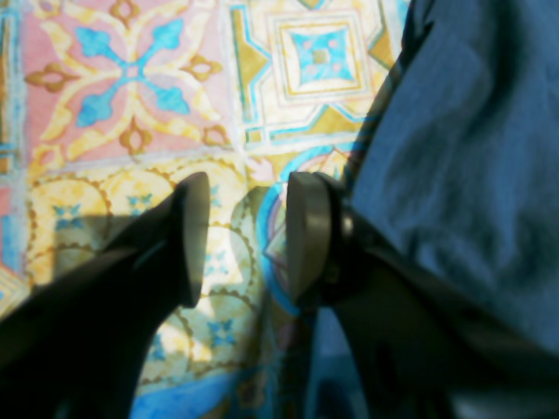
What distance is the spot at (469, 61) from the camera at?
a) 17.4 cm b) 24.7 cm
a) 17.4 cm
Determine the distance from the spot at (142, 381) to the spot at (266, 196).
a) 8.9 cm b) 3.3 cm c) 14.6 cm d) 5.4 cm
a) 8.9 cm
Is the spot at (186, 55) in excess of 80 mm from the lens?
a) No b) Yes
b) Yes
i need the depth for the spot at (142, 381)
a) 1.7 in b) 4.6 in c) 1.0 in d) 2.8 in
b) 4.6 in
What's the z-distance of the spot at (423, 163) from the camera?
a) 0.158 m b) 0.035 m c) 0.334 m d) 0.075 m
a) 0.158 m
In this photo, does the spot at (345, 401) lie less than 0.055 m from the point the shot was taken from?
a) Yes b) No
b) No
